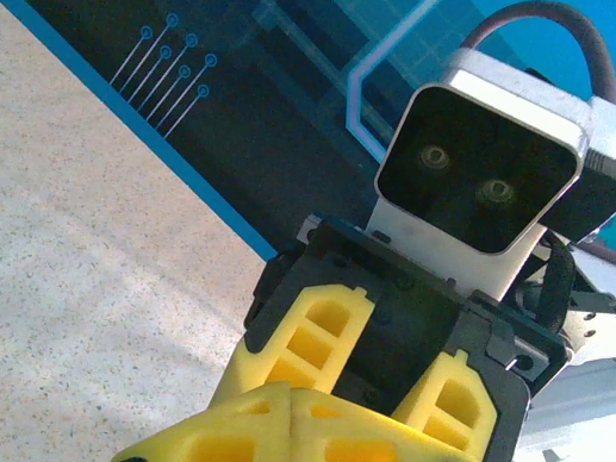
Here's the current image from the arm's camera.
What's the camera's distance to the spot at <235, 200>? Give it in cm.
70.3 cm.

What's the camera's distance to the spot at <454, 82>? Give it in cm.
11.4 cm.

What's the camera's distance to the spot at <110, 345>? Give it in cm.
38.0 cm.

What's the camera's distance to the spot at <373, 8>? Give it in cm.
57.7 cm.

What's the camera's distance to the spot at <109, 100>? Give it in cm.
65.1 cm.

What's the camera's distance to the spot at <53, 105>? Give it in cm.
53.0 cm.

